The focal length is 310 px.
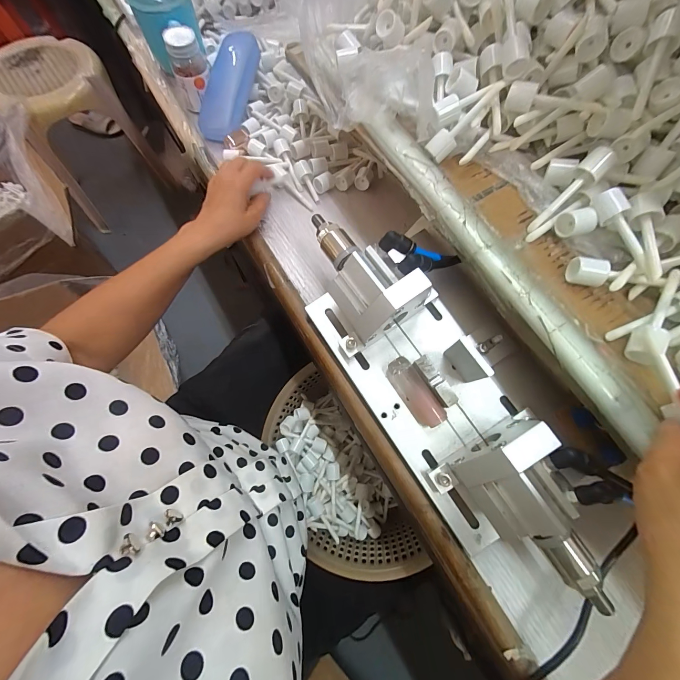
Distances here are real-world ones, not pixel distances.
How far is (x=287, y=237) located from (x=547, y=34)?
307 millimetres

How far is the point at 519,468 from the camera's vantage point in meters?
0.224

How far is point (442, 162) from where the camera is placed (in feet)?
0.988

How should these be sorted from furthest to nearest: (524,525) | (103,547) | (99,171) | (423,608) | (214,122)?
(99,171) → (423,608) → (214,122) → (524,525) → (103,547)

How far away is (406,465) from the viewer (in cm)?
29.8

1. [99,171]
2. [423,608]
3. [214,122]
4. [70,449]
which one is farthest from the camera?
[99,171]

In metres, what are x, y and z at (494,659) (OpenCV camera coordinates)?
(0.311, 0.641, 0.631)

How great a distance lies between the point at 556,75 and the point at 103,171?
176.0cm

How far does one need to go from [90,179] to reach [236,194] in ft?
4.996

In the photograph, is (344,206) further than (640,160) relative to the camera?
Yes

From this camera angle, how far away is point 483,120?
0.292 metres

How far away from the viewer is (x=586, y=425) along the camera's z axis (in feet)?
0.872

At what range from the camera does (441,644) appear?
0.791m

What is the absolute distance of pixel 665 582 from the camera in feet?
0.478

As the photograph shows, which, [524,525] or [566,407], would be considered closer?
[524,525]

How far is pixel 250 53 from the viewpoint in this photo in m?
0.436

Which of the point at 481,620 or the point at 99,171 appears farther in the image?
the point at 99,171

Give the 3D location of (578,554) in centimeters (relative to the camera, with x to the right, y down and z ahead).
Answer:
(17.4, 15.7, 22.9)

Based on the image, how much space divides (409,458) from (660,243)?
0.882ft

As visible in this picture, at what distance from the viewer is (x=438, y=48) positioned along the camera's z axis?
293 mm

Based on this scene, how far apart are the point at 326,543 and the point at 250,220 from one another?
1.507ft

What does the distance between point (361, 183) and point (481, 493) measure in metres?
0.381

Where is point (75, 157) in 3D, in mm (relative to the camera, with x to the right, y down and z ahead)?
(-1161, -801, 1378)
